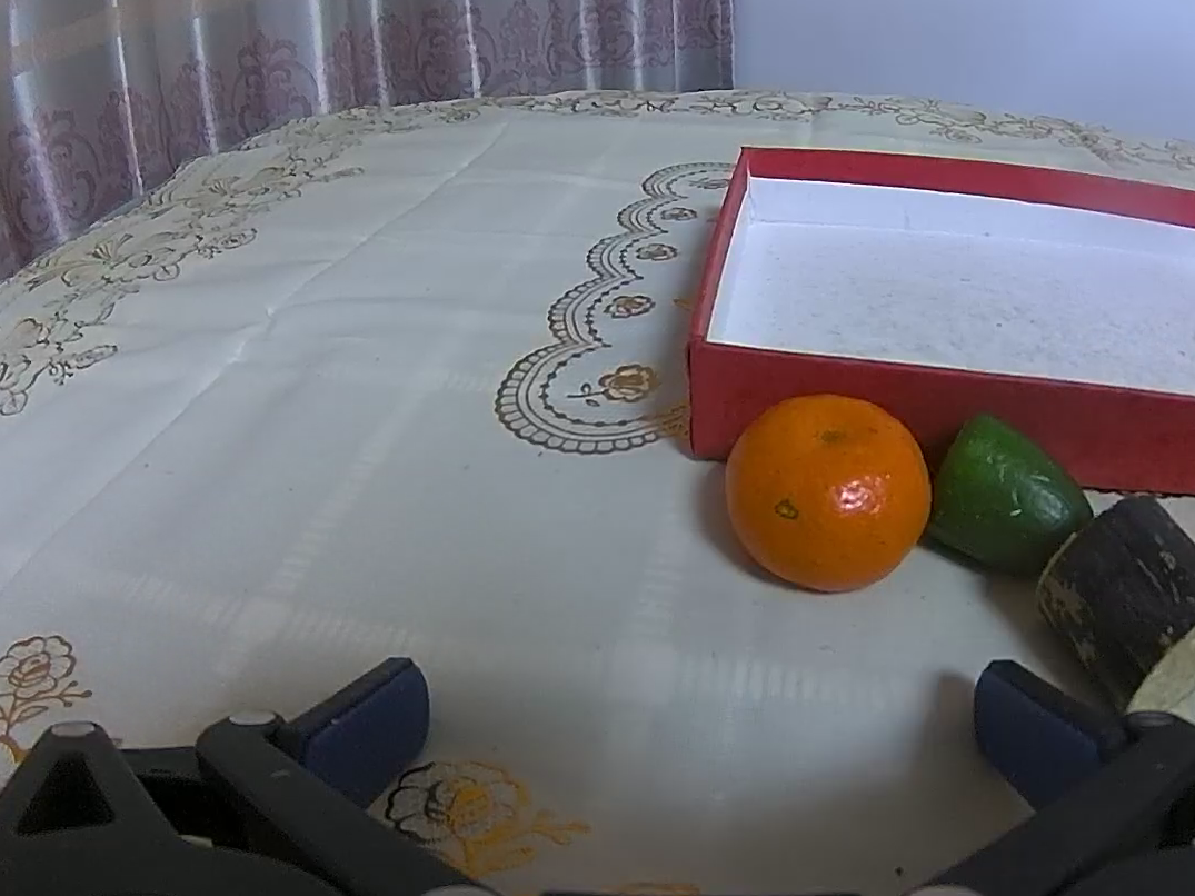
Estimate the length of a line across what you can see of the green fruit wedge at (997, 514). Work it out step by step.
Actual size ≈ 3.0 cm
Endpoints: (965, 563), (1041, 449)
Apparent size = √((1041 − 965)² + (563 − 449)²) = 137 px
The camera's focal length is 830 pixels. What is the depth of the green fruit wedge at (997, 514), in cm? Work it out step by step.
Distance = focal length × actual size / apparent size = 830 × 3.0 / 137 = 18.2 cm
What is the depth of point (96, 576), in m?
0.173
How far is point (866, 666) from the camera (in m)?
0.159
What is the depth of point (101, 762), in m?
0.070
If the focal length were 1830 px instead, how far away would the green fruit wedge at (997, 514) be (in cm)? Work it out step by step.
Distance = focal length × actual size / apparent size = 1830 × 3.0 / 137 = 40.1 cm
